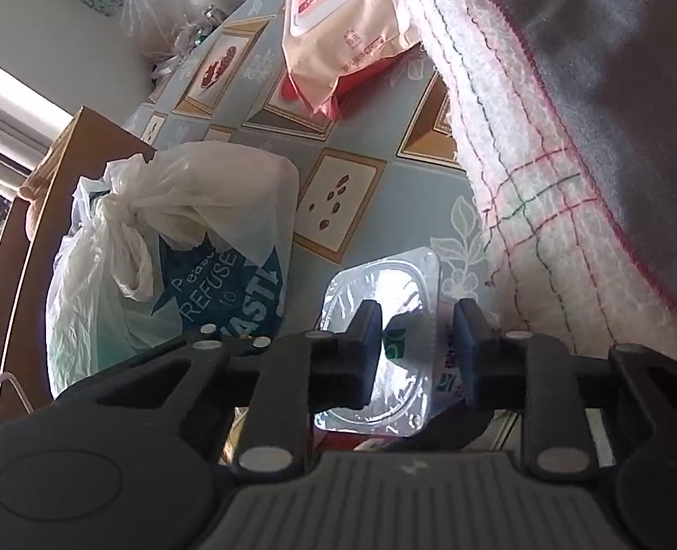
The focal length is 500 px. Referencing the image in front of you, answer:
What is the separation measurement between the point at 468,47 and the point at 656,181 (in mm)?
113

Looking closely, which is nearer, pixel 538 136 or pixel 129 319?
pixel 538 136

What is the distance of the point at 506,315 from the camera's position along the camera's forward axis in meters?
0.170

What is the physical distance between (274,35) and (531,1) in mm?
373

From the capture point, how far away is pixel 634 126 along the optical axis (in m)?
0.141

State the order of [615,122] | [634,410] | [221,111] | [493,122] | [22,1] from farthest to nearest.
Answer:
1. [22,1]
2. [221,111]
3. [493,122]
4. [615,122]
5. [634,410]

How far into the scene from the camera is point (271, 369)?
0.087 meters

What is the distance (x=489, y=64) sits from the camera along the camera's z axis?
190 mm

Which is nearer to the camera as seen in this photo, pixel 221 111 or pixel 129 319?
pixel 129 319

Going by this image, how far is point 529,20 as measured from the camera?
0.608ft

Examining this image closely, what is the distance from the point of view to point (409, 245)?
266 millimetres

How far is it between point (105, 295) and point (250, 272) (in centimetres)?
10.0

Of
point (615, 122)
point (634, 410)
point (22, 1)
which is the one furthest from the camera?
point (22, 1)

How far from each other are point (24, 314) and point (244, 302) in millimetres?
234

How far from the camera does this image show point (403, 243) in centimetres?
26.9

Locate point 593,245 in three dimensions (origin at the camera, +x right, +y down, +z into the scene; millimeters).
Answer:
(77, -7, 141)

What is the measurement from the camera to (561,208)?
0.153 meters

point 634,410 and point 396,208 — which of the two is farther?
point 396,208

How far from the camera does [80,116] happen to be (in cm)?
48.8

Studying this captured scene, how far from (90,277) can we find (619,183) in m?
0.308

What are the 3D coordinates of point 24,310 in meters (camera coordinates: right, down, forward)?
(-0.281, 0.042, 0.390)

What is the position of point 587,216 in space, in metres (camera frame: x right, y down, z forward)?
(0.077, -0.017, 0.144)

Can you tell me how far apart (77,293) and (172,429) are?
0.944 feet
